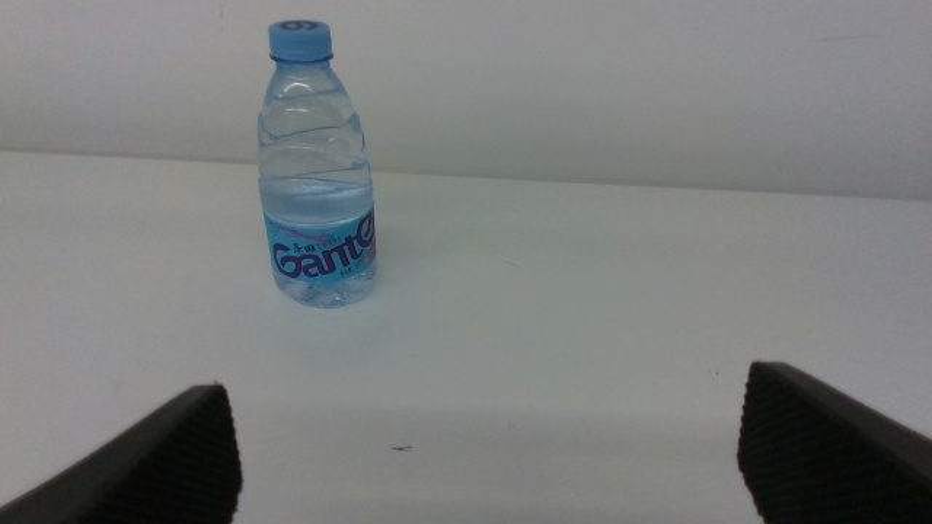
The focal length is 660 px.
- lateral correction for the bottle at (315, 179): left by 3.5 inches
- gripper approach offset of the bottle at (315, 179): 10.2 inches
